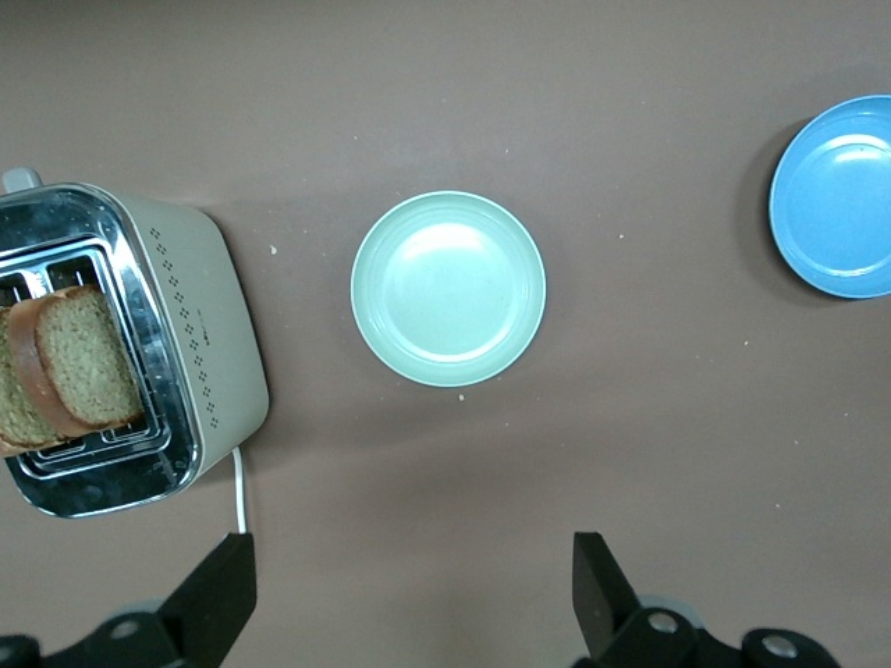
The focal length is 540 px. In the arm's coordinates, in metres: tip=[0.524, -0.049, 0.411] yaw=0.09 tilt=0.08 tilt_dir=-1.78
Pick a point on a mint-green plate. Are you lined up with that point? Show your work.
Mint-green plate: at (447, 285)
Going straight down, the gripper lands at: (448, 336)
Offset right in the picture: about 0.000 m
Offset up in the picture: about 0.053 m
Picture right, in the arm's axes = (cos(yaw), sin(yaw)) = (cos(0.09), sin(0.09)) = (0.996, 0.090)
Picture up, in the arm's axes = (-sin(yaw), cos(yaw)) = (-0.090, 0.996)
Move = offset right * picture right + offset up * picture up = 0.000 * (0.996, 0.090) + 0.053 * (-0.090, 0.996) = (-0.005, 0.053) m
Target = tip + move = (0.524, -0.049) + (-0.005, 0.053) = (0.519, 0.004) m
Length of the move = sqrt((-0.005)^2 + 0.053^2) = 0.053 m
Lined up (within 0.02 m)? 0.053 >= 0.02, so no
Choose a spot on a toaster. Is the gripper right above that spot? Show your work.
Toaster: at (156, 256)
Going straight down, the gripper lands at: (448, 336)
Offset right in the picture: about -0.219 m
Offset up in the picture: about 0.090 m
Picture right, in the arm's axes = (cos(yaw), sin(yaw)) = (cos(0.09), sin(0.09)) = (0.996, 0.090)
Picture up, in the arm's axes = (-sin(yaw), cos(yaw)) = (-0.090, 0.996)
Move = offset right * picture right + offset up * picture up = -0.219 * (0.996, 0.090) + 0.090 * (-0.090, 0.996) = (-0.226, 0.070) m
Target = tip + move = (0.524, -0.049) + (-0.226, 0.070) = (0.298, 0.021) m
Length of the move = sqrt((-0.226)^2 + 0.070^2) = 0.237 m
Lined up (within 0.02 m)? 0.237 >= 0.02, so no
